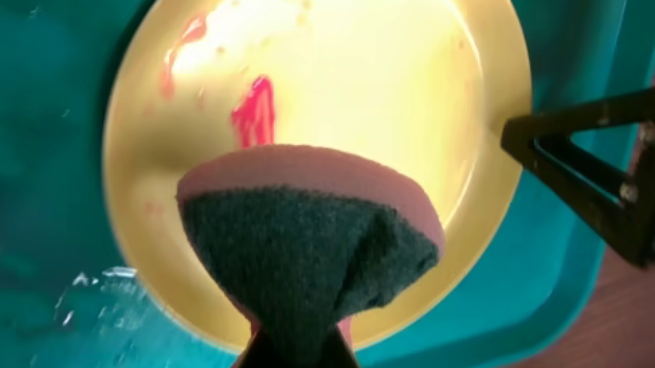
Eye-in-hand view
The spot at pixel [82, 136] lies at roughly 0.149 meters from the camera.
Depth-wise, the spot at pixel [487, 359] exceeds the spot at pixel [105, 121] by 0.124 meters.
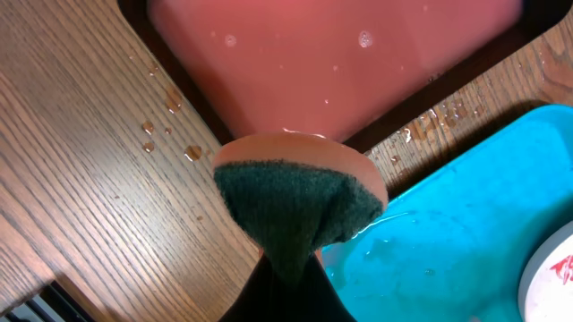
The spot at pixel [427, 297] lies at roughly 0.289 meters from the camera.
